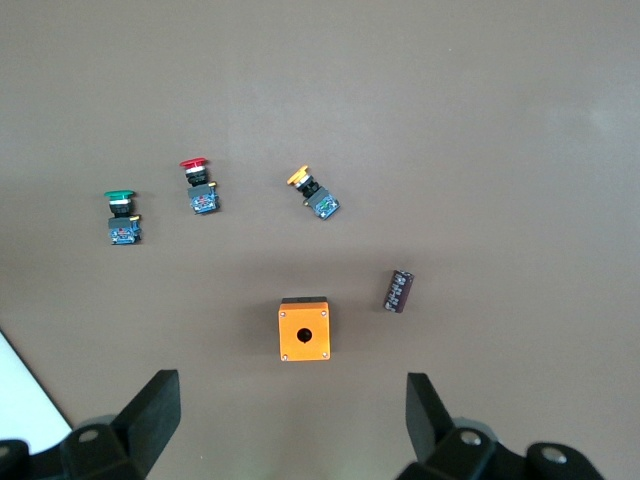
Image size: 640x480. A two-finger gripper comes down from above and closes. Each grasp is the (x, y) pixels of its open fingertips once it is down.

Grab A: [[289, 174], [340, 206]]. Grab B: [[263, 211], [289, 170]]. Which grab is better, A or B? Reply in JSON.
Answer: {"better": "A", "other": "slips"}

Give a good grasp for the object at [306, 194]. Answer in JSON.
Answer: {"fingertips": [[298, 207], [327, 180]]}

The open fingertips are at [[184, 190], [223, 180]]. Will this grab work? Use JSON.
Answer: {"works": true}

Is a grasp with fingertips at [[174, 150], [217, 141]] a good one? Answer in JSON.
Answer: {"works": false, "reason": "misses"}

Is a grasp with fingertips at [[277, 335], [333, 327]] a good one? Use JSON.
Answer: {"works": true}

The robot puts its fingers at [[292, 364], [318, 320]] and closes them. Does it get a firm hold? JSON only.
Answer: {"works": false, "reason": "finger_hits_object"}

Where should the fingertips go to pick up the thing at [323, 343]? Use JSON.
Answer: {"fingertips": [[275, 327], [334, 326]]}

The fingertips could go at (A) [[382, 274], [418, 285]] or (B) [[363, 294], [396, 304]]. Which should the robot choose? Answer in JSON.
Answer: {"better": "A", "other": "finger_hits_object"}

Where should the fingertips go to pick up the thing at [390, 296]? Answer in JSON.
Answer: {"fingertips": [[383, 284], [411, 293]]}

